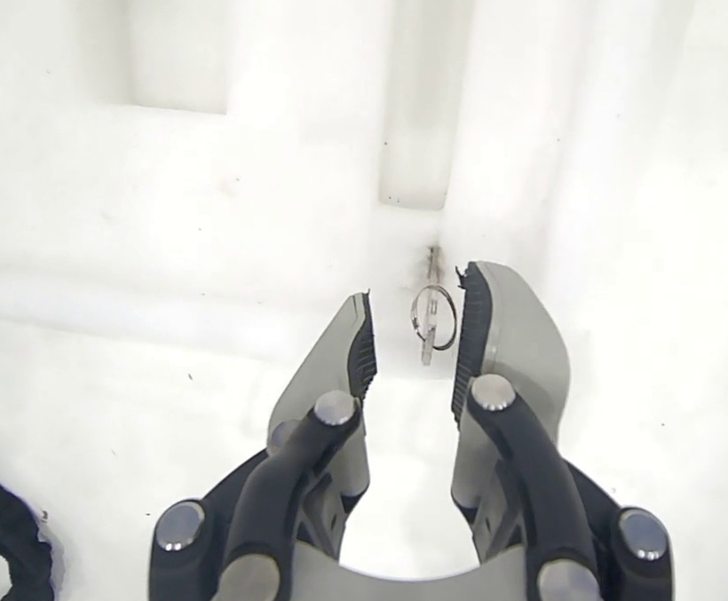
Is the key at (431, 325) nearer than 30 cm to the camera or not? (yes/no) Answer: yes
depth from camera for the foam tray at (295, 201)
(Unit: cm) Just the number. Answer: 17.5
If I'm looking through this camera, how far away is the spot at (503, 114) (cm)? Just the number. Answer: 14.7
